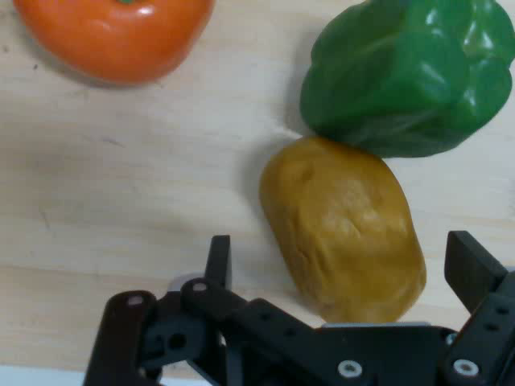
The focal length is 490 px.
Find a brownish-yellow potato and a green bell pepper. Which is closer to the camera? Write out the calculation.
Brownish-yellow potato: at (342, 225), depth ≈ 19.9 cm
Green bell pepper: at (410, 71), depth ≈ 17.7 cm
Comparison: 17.7 < 19.9
Closer to the camera: green bell pepper
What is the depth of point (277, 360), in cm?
10.4
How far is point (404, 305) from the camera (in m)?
0.207
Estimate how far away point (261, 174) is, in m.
0.240
